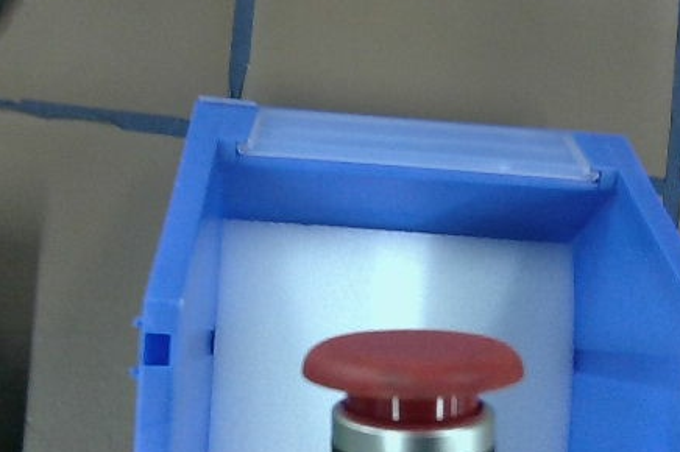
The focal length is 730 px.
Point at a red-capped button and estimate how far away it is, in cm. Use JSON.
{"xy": [404, 377], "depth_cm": 13.4}
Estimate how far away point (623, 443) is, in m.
0.304
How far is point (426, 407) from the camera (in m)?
0.135
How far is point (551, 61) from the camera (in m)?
0.389
